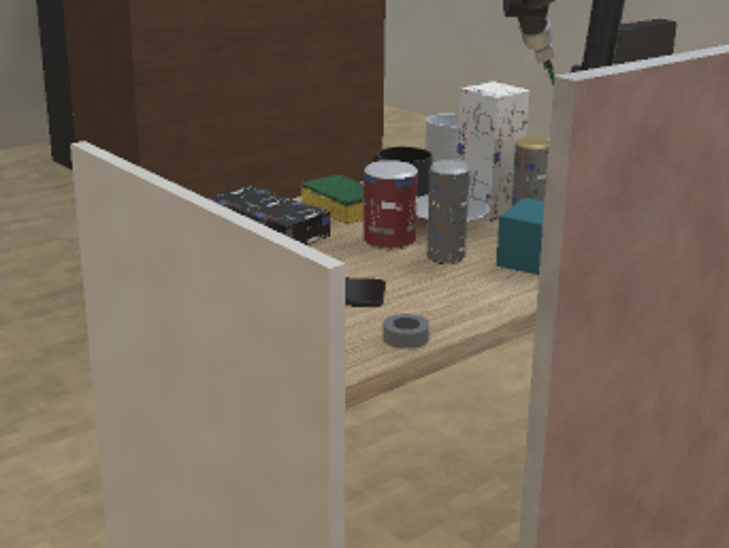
less depth (the can at [391, 205] vs the point at [578, 510]): The point at [578, 510]
distance from camera to the point at [604, 52]: 1.67 m
the point at [516, 150] or the point at [276, 169] in front: The point at [516, 150]
the box at [278, 214] z distance from camera: 1.51 m
the point at [506, 169] camera depth: 1.60 m
estimated depth of the point at [374, 207]: 1.47 m
